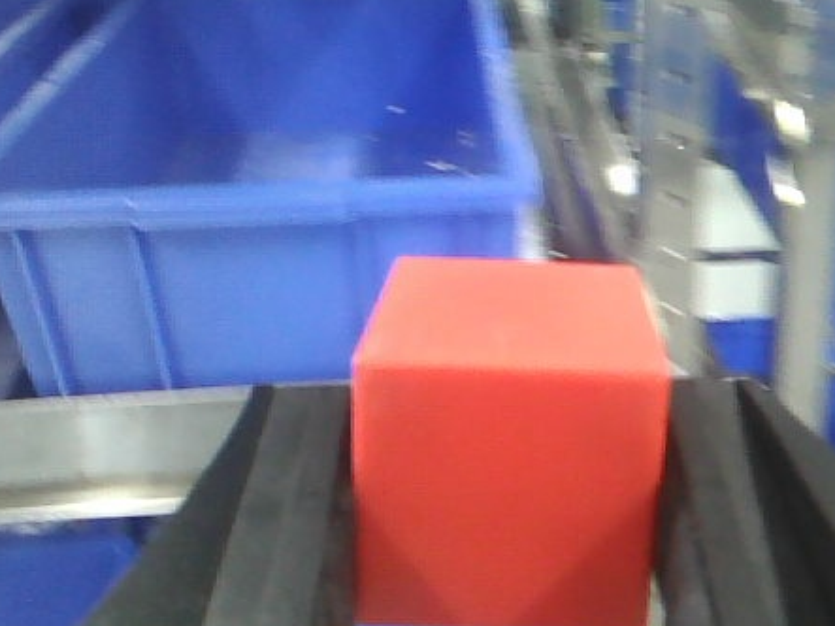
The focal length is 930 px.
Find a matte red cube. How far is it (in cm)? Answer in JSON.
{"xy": [507, 432], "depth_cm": 9.9}
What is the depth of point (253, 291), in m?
0.595
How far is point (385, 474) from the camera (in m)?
0.100
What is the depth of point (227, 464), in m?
0.095
